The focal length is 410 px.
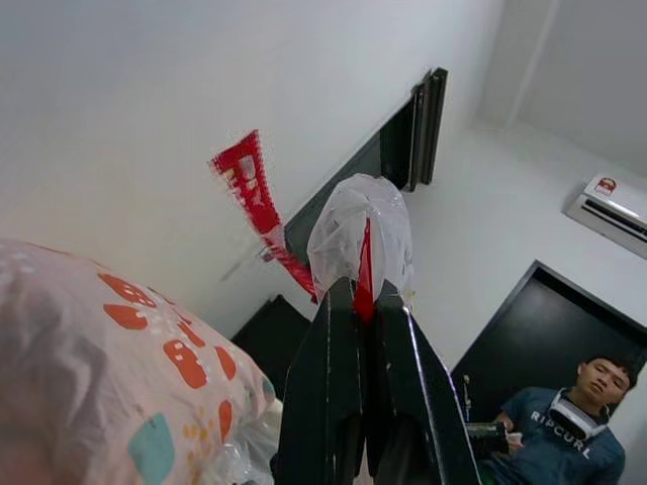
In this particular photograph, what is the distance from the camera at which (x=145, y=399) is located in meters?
0.353

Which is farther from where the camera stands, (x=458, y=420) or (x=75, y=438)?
(x=75, y=438)

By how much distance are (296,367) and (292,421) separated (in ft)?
0.035

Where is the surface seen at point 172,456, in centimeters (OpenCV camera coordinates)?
(-13.8, 18.9, 35.8)

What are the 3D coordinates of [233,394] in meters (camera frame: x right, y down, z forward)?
(-0.137, 0.220, 0.585)

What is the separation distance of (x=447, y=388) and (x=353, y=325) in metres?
0.021

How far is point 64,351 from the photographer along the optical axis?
340 millimetres

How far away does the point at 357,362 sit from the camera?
0.245ft

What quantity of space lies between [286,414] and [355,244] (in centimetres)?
6.2

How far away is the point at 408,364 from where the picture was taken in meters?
0.073

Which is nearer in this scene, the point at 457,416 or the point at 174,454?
the point at 457,416

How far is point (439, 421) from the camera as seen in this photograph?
6.6 centimetres

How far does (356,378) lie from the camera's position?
0.235 ft

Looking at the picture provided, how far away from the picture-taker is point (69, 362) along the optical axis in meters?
0.335

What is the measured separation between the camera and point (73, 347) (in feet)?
1.133

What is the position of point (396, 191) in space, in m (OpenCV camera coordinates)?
(0.026, -0.019, 0.157)

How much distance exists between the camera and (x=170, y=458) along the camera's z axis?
0.355 m

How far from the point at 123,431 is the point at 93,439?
21 millimetres

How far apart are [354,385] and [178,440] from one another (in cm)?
37.4

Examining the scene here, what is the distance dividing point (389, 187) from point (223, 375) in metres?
0.504

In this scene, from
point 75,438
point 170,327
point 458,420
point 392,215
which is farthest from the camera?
point 170,327

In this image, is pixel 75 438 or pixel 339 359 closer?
pixel 339 359

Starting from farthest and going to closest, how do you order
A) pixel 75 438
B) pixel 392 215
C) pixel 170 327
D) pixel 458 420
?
pixel 170 327, pixel 75 438, pixel 392 215, pixel 458 420
